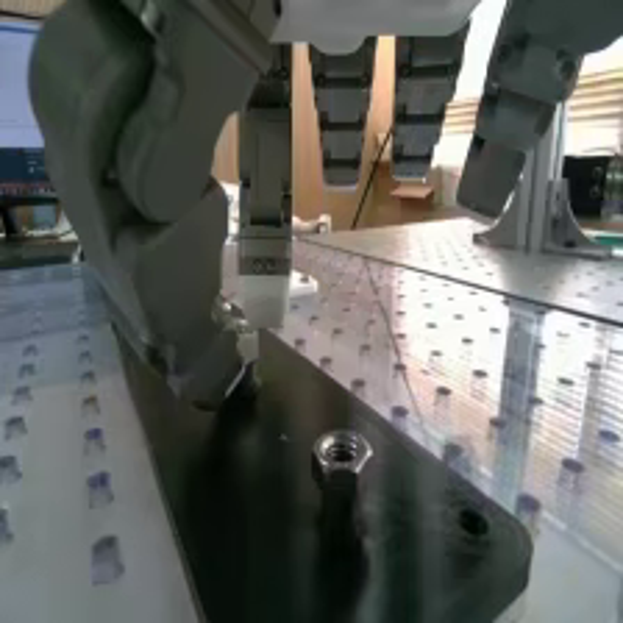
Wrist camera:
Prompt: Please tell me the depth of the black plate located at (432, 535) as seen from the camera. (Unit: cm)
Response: about 8.6 cm

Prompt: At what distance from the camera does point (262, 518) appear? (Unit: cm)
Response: about 9.1 cm

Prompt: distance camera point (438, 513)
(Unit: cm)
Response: about 9.2 cm

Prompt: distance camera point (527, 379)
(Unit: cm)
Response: about 16.5 cm

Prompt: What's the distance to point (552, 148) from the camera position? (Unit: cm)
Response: about 41.7 cm

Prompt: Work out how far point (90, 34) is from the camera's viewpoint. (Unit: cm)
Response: about 6.2 cm

